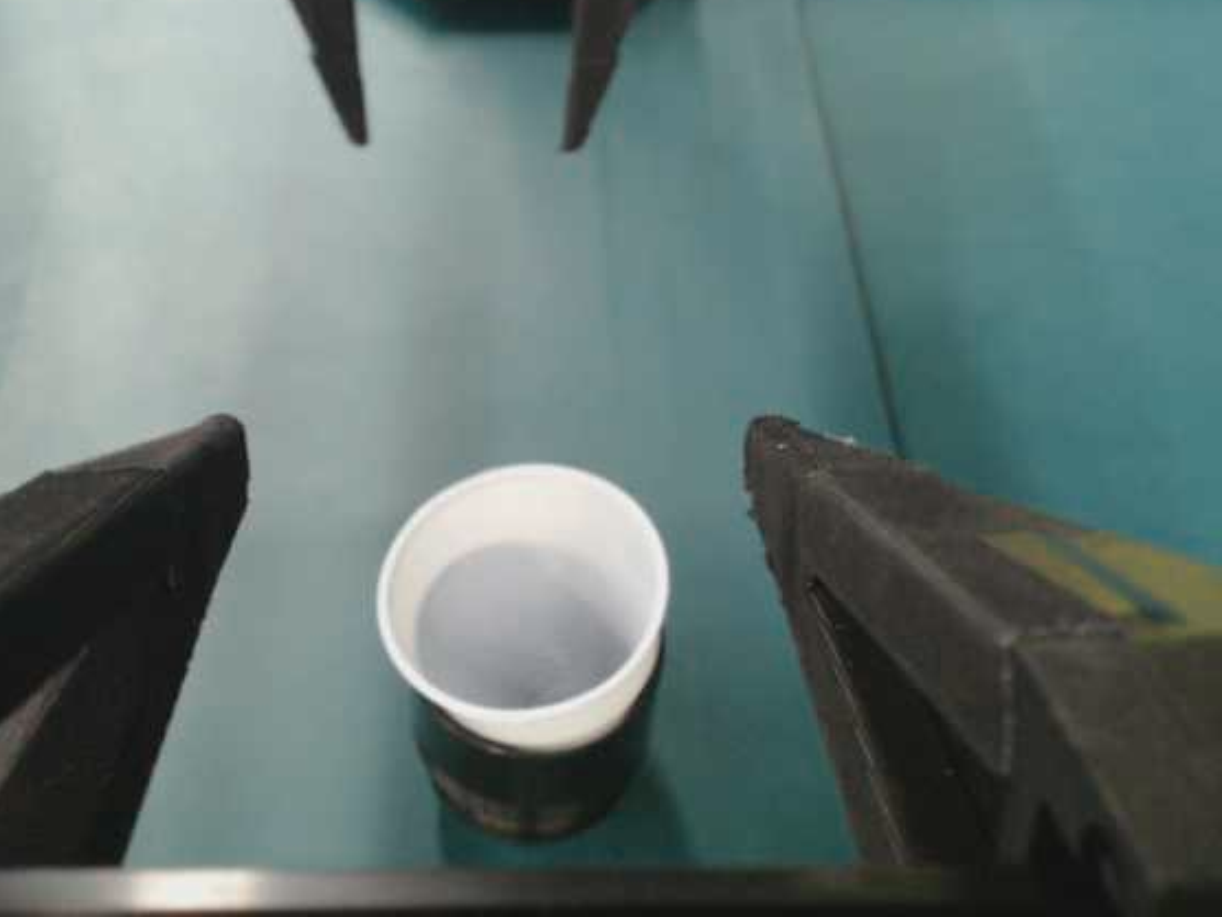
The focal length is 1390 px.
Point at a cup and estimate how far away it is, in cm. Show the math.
Position in the image: (526, 581)
Edges: (523, 467), (523, 834)
Size in the image = 834 - 467 = 367 px
Actual size ~ 10.8 cm
Distance = focal length * actual size / size in the image = 1390 * 10.8 / 367 = 40.9 cm
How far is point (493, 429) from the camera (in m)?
0.51
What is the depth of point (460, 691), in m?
0.40
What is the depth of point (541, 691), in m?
0.44
